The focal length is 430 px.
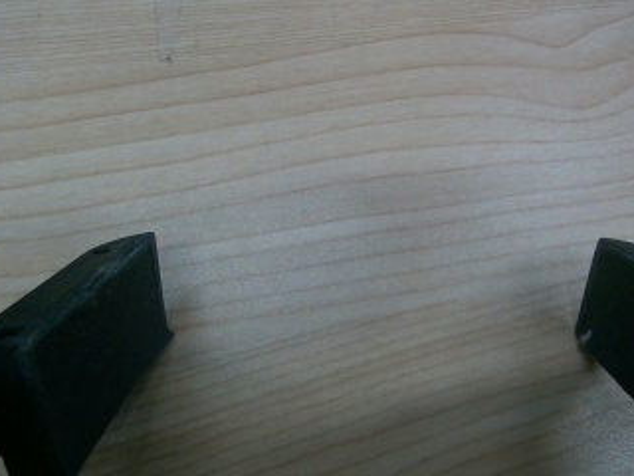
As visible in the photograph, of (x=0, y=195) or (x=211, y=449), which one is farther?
(x=0, y=195)

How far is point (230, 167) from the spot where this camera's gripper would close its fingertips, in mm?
44

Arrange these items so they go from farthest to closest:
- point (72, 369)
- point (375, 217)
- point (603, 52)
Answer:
point (603, 52) → point (375, 217) → point (72, 369)

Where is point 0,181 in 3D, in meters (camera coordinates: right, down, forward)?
(-0.082, -0.015, 0.114)

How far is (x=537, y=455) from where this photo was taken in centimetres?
8.4

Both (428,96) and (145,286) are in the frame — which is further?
(428,96)

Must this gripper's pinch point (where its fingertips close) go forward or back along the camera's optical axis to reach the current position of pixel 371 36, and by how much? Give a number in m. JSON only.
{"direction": "forward", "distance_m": 0.021}

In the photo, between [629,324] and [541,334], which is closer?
[629,324]

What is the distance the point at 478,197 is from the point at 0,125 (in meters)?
0.13

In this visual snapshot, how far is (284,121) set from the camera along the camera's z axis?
0.395 ft

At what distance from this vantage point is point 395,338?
9.4 centimetres

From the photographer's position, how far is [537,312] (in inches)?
3.77

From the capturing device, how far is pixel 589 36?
13.2cm

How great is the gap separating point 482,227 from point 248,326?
6.1cm

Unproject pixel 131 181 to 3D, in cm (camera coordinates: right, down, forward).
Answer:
(-4.8, -1.5, 11.3)

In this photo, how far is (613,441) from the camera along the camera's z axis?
0.277 feet

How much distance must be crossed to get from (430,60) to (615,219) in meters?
0.07

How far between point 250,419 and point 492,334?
5.5 centimetres

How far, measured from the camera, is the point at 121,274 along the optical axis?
7.2cm

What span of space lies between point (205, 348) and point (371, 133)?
70 millimetres

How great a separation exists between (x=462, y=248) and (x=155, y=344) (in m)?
0.07

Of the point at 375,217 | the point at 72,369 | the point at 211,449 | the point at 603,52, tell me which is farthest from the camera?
the point at 603,52

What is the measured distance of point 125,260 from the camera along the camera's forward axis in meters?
0.07

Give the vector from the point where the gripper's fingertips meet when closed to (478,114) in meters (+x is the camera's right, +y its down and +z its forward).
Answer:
(0.032, -0.043, 0.007)

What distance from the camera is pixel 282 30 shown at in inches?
5.34

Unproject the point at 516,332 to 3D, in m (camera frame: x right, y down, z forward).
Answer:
(0.044, 0.021, 0.094)

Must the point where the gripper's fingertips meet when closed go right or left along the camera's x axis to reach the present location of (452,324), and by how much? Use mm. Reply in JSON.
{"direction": "right", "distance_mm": 17}
